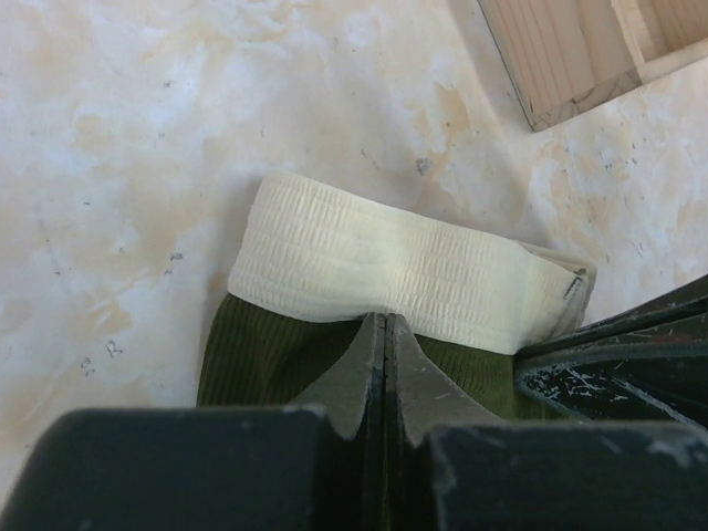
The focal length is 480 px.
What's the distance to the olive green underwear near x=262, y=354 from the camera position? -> 13.9 cm.
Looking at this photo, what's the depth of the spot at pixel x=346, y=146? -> 16.0 cm.
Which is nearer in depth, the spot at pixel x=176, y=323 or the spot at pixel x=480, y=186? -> The spot at pixel x=176, y=323.
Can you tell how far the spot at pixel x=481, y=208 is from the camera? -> 18.1 cm.
